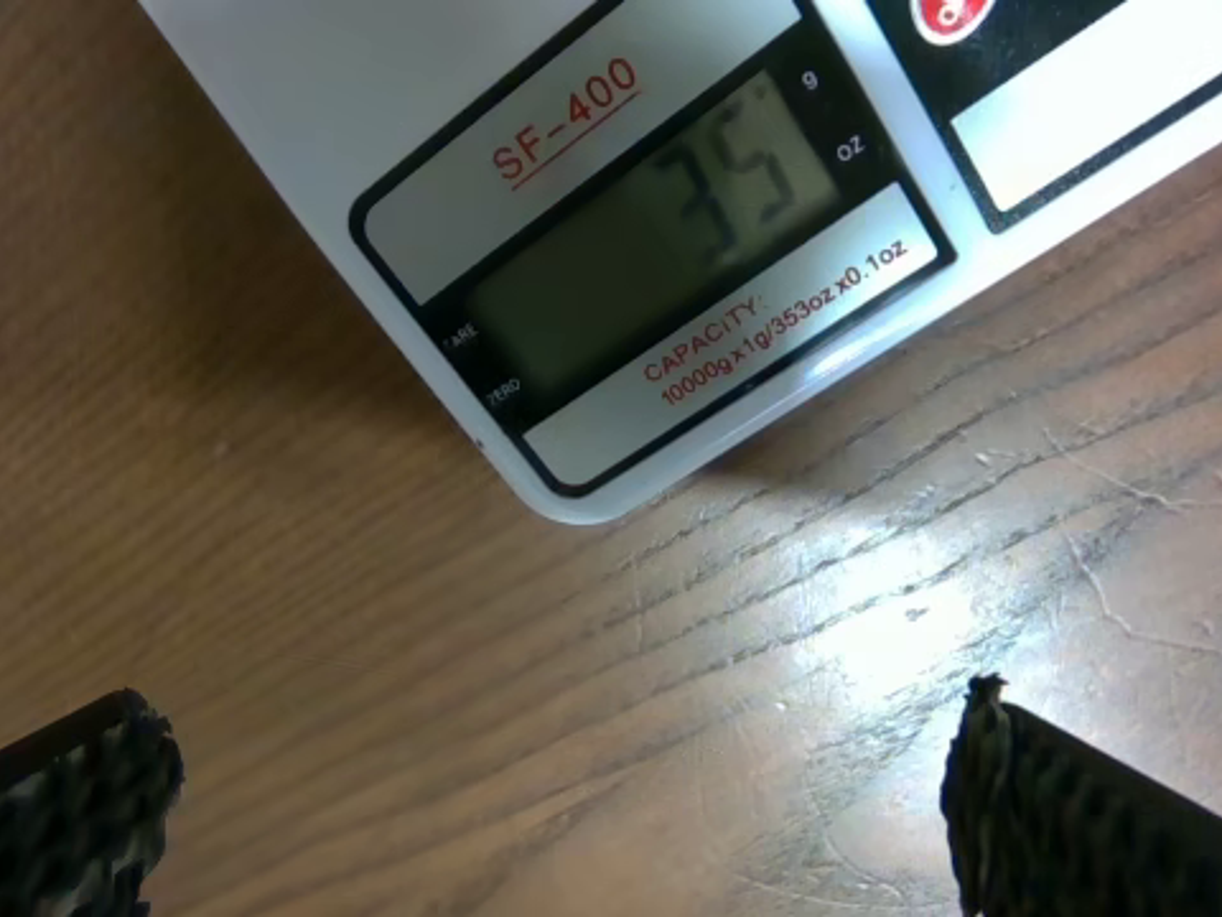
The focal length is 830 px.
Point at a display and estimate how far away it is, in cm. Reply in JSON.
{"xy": [731, 187], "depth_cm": 11.3}
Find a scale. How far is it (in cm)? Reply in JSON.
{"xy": [647, 202], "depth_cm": 11.4}
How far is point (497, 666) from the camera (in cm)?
16.0
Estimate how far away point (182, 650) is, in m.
0.17
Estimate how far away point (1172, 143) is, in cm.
10.8
